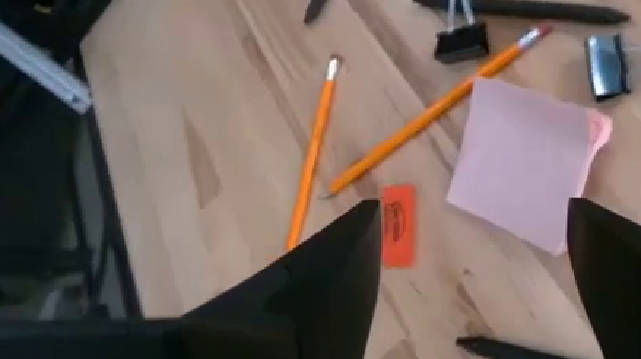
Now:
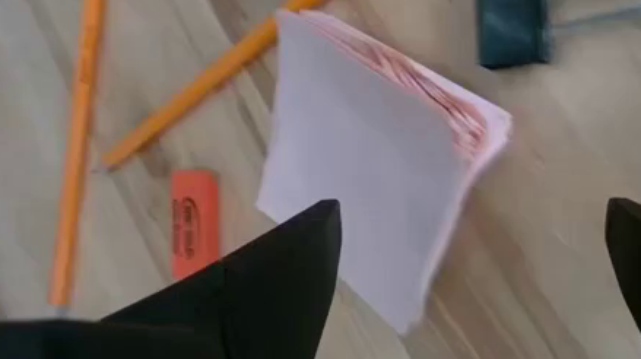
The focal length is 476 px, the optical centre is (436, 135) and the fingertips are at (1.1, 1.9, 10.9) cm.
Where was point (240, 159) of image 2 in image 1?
[429, 177]
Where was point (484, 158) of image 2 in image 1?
[600, 141]
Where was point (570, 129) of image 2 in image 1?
out of view
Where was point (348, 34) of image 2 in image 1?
[510, 89]
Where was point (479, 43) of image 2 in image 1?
[592, 85]
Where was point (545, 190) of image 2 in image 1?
[634, 165]
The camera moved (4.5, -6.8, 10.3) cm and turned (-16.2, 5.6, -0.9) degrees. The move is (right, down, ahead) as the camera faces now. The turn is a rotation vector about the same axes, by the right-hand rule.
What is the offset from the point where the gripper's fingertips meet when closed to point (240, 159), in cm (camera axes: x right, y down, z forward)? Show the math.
Match in image 1: (429, 177)
Lens distortion: small
Without the rotation = (429, 177) rotated by (16.2, -5.6, 0.9) degrees = (382, 40)
Shift in x = 382 - 240 = 142 px
Pixels from centre = 382 - 436 = -54 px
Depth = (focal length · move right - pixels from centre · move ahead) / shift = (476 · 4.5 - (-54) · 10.3) / 142 = (2142 - (-556.2)) / 142 = 2698.2 / 142 = 19.0 cm
Right of the camera = (x - centre x) · depth / focal length = (240 - 436) · 19.0 / 476 = -7.8 cm
Down from the camera = (y - centre y) · depth / focal length = (159 - 135) · 19.0 / 476 = 1.0 cm
From the fingertips = (right, down, depth) - fingertips = (-7.8, 1.0, 19.0) - (1.1, 1.9, 10.9) = (-8.9, -0.9, 8.1) cm
If I closed now, would that point be between the fingertips? no
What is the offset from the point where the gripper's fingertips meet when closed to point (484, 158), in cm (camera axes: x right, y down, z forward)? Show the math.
Match in image 1: (600, 141)
Lens distortion: small
Without the rotation = (600, 141) rotated by (16.2, -5.6, 0.9) degrees = (555, 7)
Shift in y = 7 - 158 = -151 px
Pixels from centre = 7 - 135 = -128 px
Depth = (focal length · move down - pixels from centre · move ahead) / shift = (476 · (-6.8) - (-128) · 10.3) / (-151) = (-3236.8 - (-1318.4)) / (-151) = -1918.4 / (-151) = 12.7 cm
Right of the camera = (x - centre x) · depth / focal length = (484 - 436) · 12.7 / 476 = 1.3 cm
Down from the camera = (y - centre y) · depth / focal length = (158 - 135) · 12.7 / 476 = 0.6 cm
From the fingertips = (right, down, depth) - fingertips = (1.3, 0.6, 12.7) - (1.1, 1.9, 10.9) = (0.2, -1.3, 1.8) cm
If I closed now, would that point be between the fingertips? no
